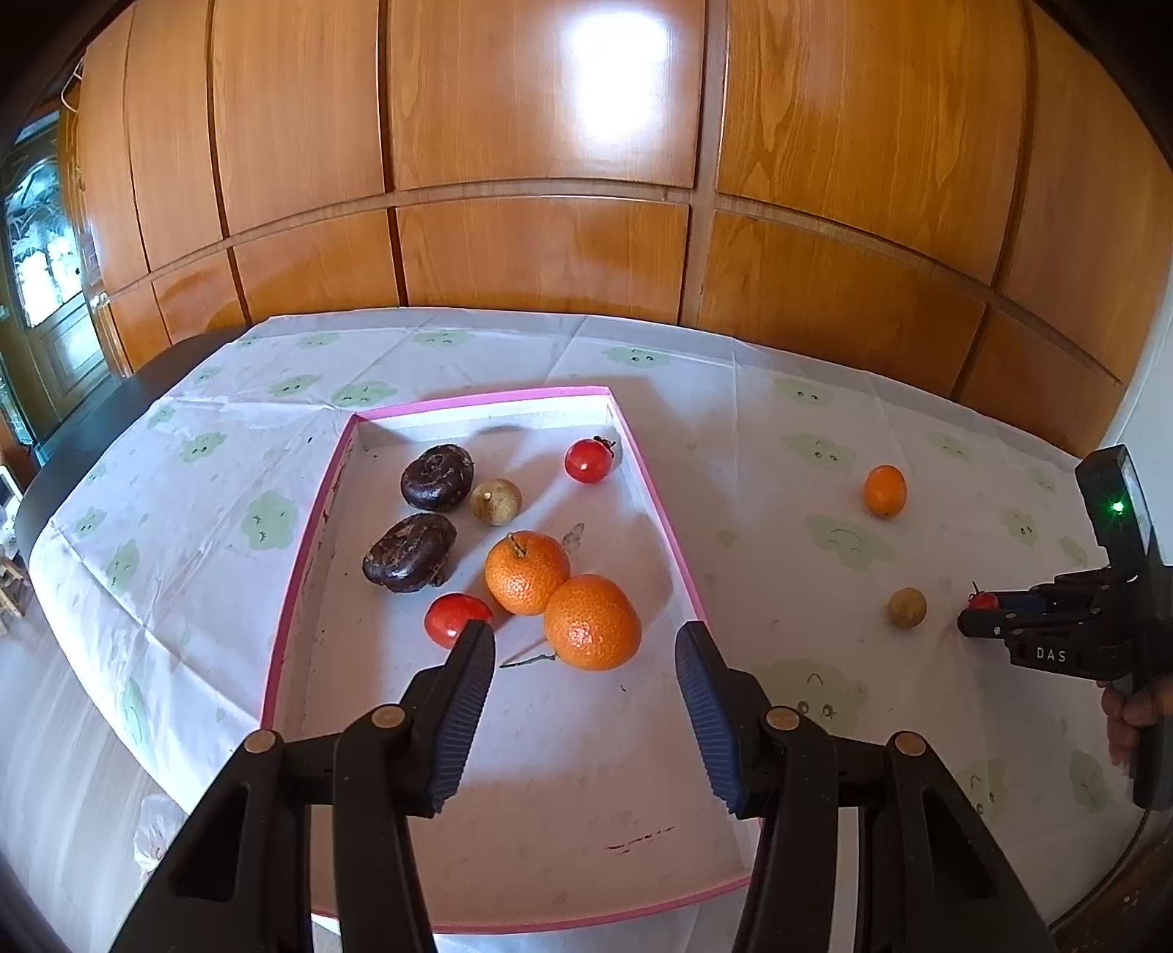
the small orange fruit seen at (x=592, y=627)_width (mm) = 36
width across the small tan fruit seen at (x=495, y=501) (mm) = 28
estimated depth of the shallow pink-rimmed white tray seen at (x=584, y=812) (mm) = 148
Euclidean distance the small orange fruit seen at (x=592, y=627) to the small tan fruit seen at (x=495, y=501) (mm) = 98
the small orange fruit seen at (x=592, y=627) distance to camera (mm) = 171
